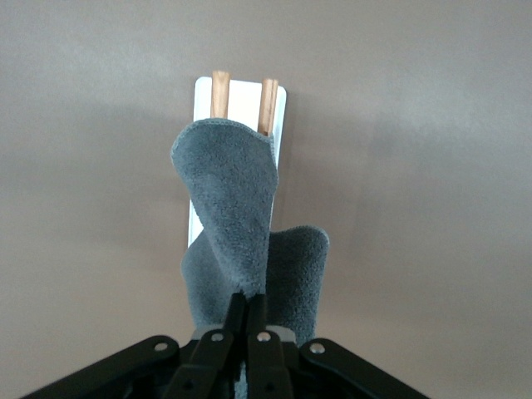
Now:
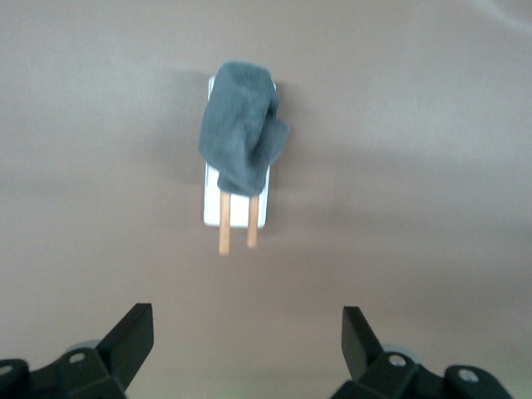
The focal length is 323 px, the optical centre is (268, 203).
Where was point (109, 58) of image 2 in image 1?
[56, 47]
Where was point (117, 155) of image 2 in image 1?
[73, 177]
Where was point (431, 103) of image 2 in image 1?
[488, 122]
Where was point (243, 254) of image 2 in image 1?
hidden
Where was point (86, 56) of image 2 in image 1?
[22, 43]
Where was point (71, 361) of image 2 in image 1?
on the gripper
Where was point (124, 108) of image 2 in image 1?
[80, 116]
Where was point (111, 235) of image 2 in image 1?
[68, 277]
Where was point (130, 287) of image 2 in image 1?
[94, 337]
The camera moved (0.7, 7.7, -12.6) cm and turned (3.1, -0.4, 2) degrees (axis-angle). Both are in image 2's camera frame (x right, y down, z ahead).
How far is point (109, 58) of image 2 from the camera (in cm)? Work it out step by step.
Match in image 1: (56, 47)
Lens distortion: small
Corrected for the turn = (56, 47) rotated by (-3.1, 0.4, -2) degrees = (59, 76)
Disparity in x = 59 - 109 = -50 px
Pixels from centre = 59 - 268 = -209 px
Depth = (focal length × move right - pixels from centre × move ahead) / disparity = (323 × 0.7 - (-209) × (-12.6)) / (-50) = (226.1 - 2633.4) / (-50) = -2407.3 / (-50) = 48.1 cm
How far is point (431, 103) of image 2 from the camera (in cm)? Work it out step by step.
Match in image 1: (488, 122)
Lens distortion: small
Corrected for the turn = (488, 122) rotated by (-3.1, 0.4, -2) degrees = (486, 132)
Disparity in x = 486 - 431 = 55 px
Pixels from centre = 486 - 268 = 218 px
Depth = (focal length × move right - pixels from centre × move ahead) / disparity = (323 × 0.7 - 218 × (-12.6)) / 55 = (226.1 - (-2746.8)) / 55 = 2972.9 / 55 = 54.1 cm
